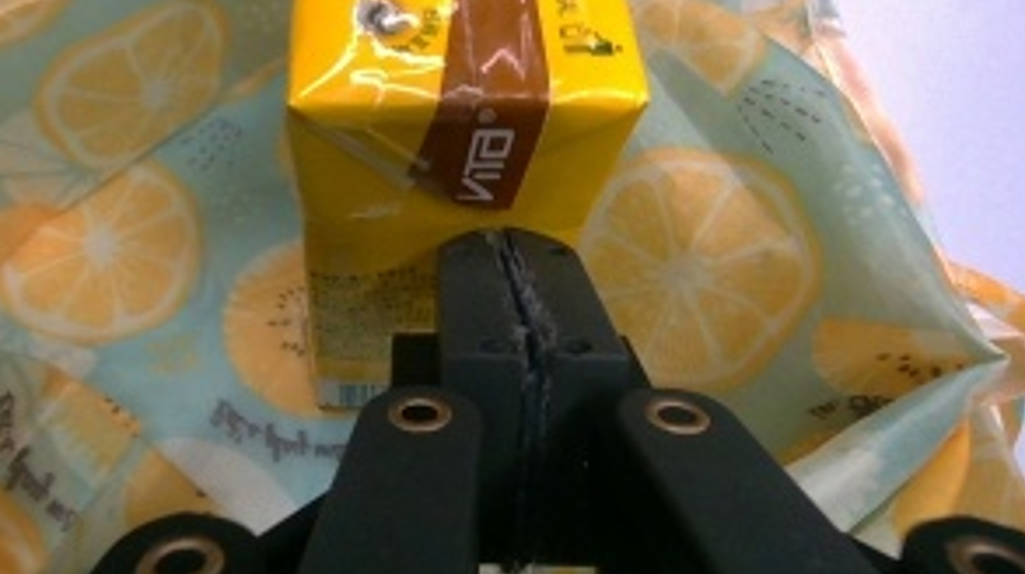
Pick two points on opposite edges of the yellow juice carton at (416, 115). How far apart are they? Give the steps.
True size ≈ 3.9 cm
Endpoints: (288, 115), (638, 115)
Apparent size = 638 - 288 = 350 px
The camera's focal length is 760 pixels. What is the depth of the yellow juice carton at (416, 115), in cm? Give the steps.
Distance = focal length · true size / apparent size = 760 · 3.9 / 350 = 8.5 cm
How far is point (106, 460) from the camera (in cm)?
15.0
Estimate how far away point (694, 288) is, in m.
0.141
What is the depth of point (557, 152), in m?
0.093
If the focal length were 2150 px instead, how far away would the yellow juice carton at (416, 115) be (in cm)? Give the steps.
Distance = focal length · true size / apparent size = 2150 · 3.9 / 350 = 24.0 cm
